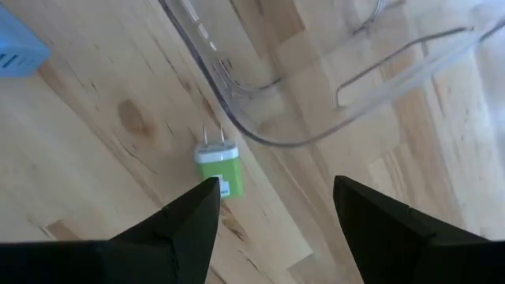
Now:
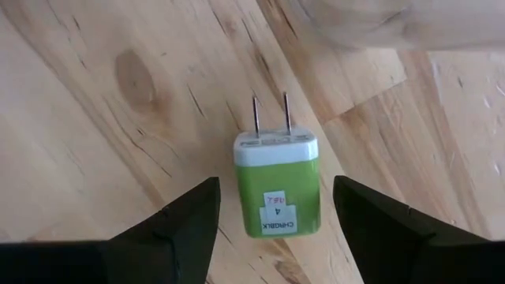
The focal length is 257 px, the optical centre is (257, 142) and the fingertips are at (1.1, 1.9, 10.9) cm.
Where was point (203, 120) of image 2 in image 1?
[174, 138]
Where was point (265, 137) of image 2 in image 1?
[211, 147]
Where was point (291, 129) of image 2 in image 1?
[224, 142]
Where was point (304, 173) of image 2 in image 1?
[232, 165]
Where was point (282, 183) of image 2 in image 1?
[221, 170]
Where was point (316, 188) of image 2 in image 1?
[238, 172]
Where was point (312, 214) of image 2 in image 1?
[238, 186]
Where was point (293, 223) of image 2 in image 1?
[228, 190]
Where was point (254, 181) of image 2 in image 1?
[206, 171]
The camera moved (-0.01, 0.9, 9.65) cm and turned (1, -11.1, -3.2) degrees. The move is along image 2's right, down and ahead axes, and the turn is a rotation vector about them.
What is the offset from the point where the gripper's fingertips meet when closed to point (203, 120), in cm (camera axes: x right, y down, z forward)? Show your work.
Same point in image 1: (174, 138)
Lens distortion: small
Without the rotation = (174, 138) rotated by (-1, 11.1, 3.2) degrees = (227, 139)
Shift in x = 227 - 203 = 24 px
Pixels from centre = 227 - 257 = -30 px
Depth = (focal length * move right - pixels from centre * move ahead) / shift = (257 * (-0.01) - (-30) * 9.65) / 24 = (-2.57 - (-289.5)) / 24 = 286.93 / 24 = 12.0 cm
Right of the camera = (x - centre x) * depth / focal length = (203 - 257) * 12.0 / 257 = -2.5 cm
Down from the camera = (y - centre y) * depth / focal length = (120 - 142) * 12.0 / 257 = -1.0 cm
From the fingertips = (right, down, depth) - fingertips = (-2.5, -1.0, 12.0) - (1.1, 1.9, 10.9) = (-3.6, -2.9, 1.1) cm
Between the fingers? no
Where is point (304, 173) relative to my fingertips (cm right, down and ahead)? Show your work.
Same point in image 1: (232, 165)
Lens distortion: small
Without the rotation = (232, 165) rotated by (-1, 11.1, 3.2) degrees = (281, 169)
Shift in x = 281 - 304 = -23 px
Pixels from centre = 281 - 257 = 24 px
Depth = (focal length * move right - pixels from centre * move ahead) / shift = (257 * (-0.01) - 24 * 9.65) / (-23) = (-2.57 - 231.6) / (-23) = -234.17 / (-23) = 10.2 cm
Right of the camera = (x - centre x) * depth / focal length = (304 - 257) * 10.2 / 257 = 1.9 cm
Down from the camera = (y - centre y) * depth / focal length = (173 - 142) * 10.2 / 257 = 1.2 cm
From the fingertips = (right, down, depth) - fingertips = (1.9, 1.2, 10.2) - (1.1, 1.9, 10.9) = (0.8, -0.7, -0.7) cm
Between the fingers? yes
